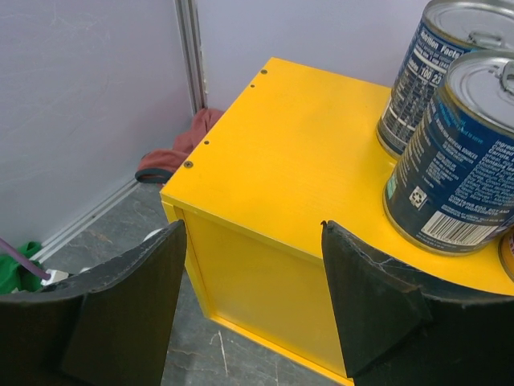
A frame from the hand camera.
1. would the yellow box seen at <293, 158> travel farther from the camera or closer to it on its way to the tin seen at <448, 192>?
Closer.
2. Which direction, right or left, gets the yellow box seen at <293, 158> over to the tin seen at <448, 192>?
Right.
